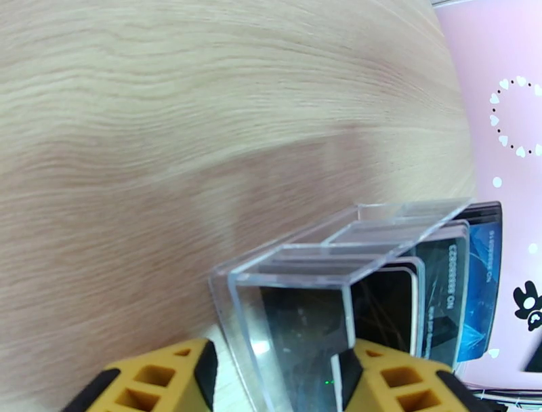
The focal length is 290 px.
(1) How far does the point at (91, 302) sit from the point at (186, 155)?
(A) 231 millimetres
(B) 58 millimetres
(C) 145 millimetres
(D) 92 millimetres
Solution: (B) 58 millimetres
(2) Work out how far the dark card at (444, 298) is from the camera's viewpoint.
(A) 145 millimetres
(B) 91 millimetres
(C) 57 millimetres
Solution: (B) 91 millimetres
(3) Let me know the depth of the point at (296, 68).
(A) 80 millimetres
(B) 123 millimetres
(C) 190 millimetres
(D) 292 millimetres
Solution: (B) 123 millimetres
